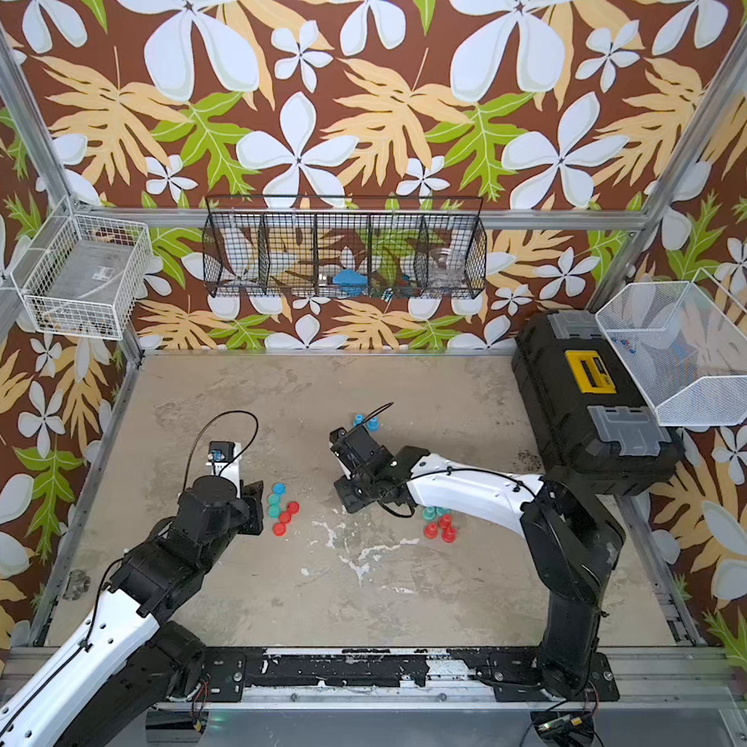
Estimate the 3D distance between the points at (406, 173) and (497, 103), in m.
0.188
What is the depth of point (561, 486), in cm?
50.8
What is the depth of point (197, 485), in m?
0.574
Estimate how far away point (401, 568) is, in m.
0.879
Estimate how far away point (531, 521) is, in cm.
48.4
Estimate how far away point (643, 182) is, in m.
0.915
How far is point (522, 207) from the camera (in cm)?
94.9
